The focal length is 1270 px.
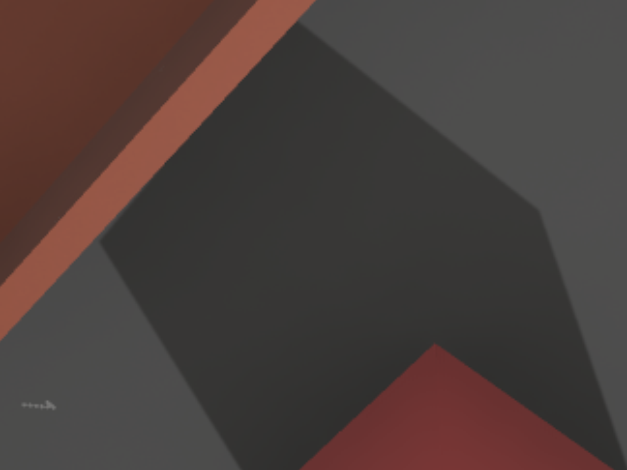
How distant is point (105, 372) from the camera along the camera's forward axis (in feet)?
0.77

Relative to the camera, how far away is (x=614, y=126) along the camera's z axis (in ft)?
0.67

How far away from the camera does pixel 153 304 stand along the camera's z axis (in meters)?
0.23

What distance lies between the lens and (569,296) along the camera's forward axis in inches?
8.68
